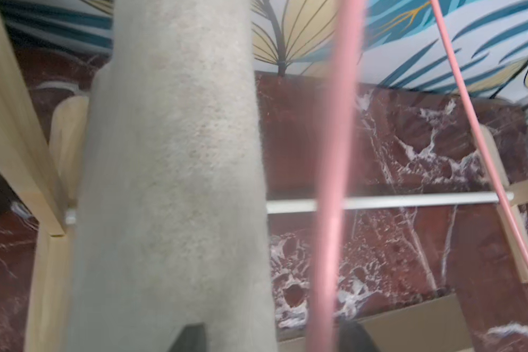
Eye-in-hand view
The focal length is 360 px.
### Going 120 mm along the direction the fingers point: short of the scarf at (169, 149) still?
No

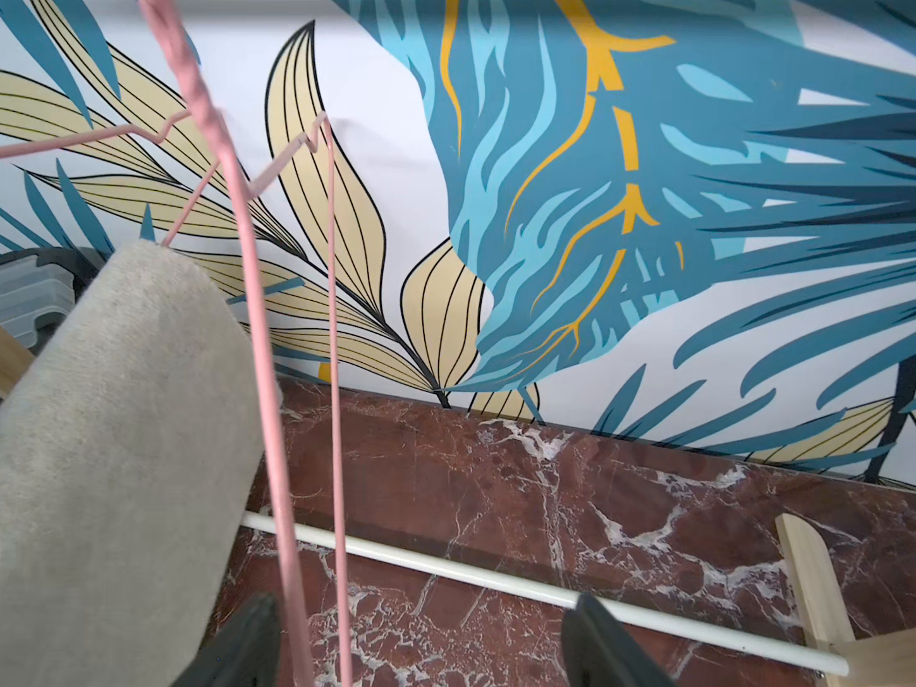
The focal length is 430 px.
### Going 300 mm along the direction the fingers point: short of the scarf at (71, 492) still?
No

